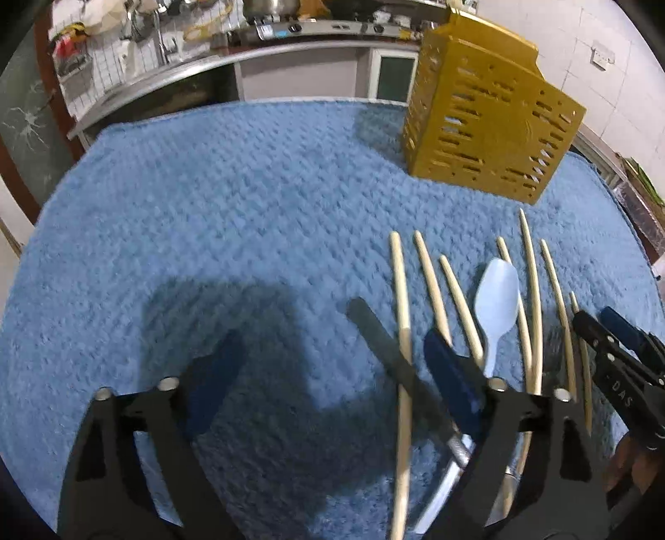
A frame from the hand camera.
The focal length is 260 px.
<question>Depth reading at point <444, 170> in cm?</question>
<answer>19.8 cm</answer>
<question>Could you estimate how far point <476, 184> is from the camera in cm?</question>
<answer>20.3 cm</answer>
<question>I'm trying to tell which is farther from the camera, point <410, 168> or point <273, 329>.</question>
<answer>point <410, 168></answer>
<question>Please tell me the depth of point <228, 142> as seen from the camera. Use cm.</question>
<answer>23.0 cm</answer>
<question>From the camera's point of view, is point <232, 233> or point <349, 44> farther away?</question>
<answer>point <349, 44></answer>
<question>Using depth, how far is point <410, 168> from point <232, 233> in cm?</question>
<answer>15.6 cm</answer>
